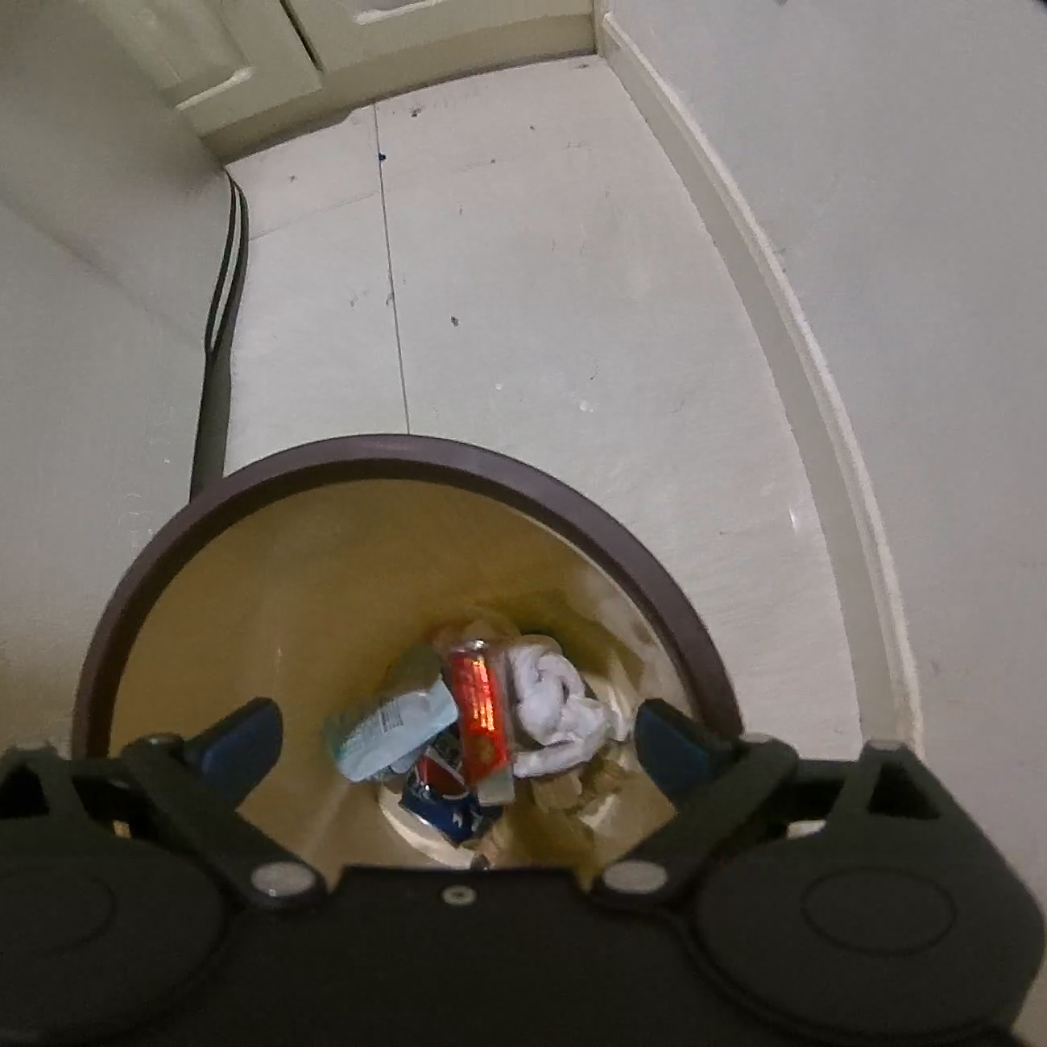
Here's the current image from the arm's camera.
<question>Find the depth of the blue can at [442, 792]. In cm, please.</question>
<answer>36 centimeters</answer>
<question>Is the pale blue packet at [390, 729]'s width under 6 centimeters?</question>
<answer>yes</answer>
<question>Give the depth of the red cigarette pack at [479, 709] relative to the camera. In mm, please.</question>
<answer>340 millimeters</answer>
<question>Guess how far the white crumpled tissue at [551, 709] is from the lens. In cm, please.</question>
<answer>33 centimeters</answer>
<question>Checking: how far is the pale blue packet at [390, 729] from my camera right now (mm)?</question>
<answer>361 millimeters</answer>
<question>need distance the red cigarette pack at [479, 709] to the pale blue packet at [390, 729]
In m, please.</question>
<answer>0.06 meters</answer>
